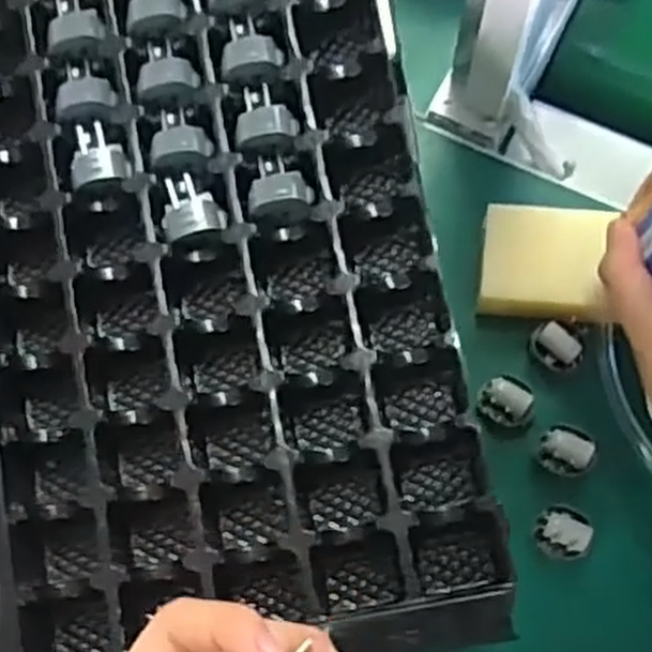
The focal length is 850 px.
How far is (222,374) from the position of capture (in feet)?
1.19

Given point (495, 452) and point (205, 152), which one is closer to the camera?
point (205, 152)

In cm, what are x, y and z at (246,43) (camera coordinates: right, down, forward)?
(-3.5, -11.8, 39.0)

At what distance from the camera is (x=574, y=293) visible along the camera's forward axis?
43.3cm

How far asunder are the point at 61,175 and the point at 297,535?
18.8cm

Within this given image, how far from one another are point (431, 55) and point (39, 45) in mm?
212

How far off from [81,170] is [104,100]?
3.3cm

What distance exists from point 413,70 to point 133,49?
17.1cm

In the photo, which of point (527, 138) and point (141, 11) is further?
point (527, 138)

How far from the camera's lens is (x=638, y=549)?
403mm

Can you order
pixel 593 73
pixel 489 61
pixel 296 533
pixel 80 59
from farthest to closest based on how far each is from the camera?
pixel 593 73
pixel 489 61
pixel 80 59
pixel 296 533

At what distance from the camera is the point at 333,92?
375 millimetres

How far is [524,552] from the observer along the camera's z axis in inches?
16.39

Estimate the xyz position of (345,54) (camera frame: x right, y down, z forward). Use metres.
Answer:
(0.007, -0.111, 0.383)

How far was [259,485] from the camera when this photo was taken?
0.33m

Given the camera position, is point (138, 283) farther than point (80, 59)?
No

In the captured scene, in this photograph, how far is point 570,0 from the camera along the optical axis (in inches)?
20.67

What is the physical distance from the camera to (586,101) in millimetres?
564

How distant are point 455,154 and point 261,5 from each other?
0.15m

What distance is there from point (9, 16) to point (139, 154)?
0.09 m

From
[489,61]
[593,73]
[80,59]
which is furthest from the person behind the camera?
[593,73]

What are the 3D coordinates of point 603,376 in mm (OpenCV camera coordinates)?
(138, 27, 436)

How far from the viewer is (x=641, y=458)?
0.42 metres
